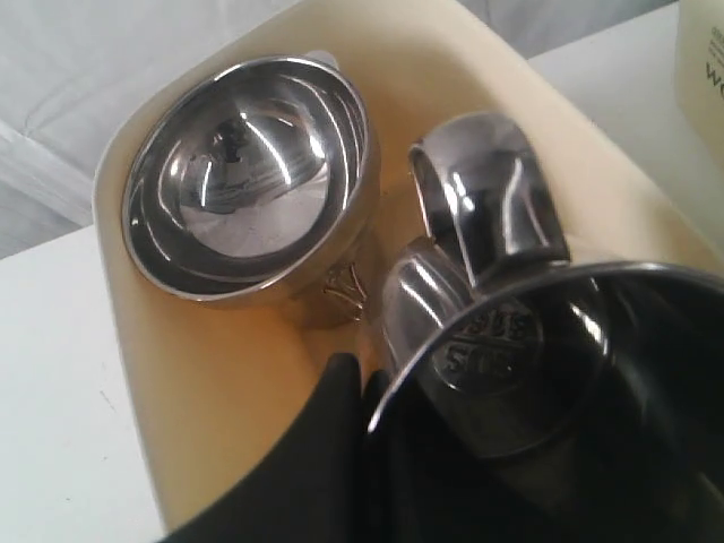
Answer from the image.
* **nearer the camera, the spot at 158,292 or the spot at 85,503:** the spot at 158,292
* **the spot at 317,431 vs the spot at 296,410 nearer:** the spot at 317,431
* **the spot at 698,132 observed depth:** 31.5cm
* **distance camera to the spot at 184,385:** 22.0cm
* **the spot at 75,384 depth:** 39.5cm
